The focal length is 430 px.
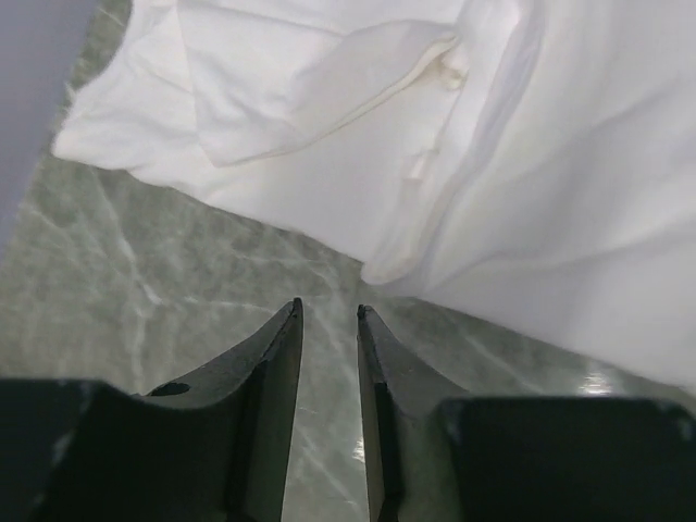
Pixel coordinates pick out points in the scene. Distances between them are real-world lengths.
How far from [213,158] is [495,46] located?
0.631 ft

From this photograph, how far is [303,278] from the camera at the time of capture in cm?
27.9

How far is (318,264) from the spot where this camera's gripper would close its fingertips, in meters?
0.130

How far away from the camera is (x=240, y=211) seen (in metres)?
0.290

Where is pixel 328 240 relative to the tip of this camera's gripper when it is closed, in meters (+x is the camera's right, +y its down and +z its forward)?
(-0.005, -0.032, 0.126)

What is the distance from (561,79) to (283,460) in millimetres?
255

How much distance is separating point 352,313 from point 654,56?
0.745ft

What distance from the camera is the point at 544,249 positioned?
0.243m

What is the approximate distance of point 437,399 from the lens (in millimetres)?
75

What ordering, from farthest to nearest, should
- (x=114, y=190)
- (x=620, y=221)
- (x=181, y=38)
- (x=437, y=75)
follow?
(x=114, y=190) → (x=181, y=38) → (x=437, y=75) → (x=620, y=221)

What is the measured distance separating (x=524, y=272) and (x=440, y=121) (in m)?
0.106

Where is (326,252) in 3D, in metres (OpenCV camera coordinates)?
(-0.013, -0.007, 0.277)

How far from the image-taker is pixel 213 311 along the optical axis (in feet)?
0.965

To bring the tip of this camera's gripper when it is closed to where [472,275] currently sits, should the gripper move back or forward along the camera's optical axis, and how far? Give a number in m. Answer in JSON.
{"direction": "forward", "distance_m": 0.103}

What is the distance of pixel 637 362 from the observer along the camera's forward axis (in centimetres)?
22.7

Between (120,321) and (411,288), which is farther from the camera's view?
(120,321)

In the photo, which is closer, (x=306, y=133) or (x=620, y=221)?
(x=620, y=221)

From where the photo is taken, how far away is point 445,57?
10.20 inches

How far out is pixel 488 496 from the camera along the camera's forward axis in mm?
29

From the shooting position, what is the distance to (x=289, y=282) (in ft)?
0.924

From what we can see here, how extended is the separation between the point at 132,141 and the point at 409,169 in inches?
7.73

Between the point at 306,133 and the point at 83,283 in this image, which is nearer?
the point at 306,133

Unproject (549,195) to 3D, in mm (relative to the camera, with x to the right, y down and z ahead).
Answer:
(118, -40, 245)

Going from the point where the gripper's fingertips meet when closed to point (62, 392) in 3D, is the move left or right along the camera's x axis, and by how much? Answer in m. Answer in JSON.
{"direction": "left", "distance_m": 0.017}

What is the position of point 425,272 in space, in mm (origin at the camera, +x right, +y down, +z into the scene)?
(48, 5, 259)

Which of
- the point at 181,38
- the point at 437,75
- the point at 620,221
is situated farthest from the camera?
the point at 181,38

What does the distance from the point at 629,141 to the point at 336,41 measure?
186 millimetres
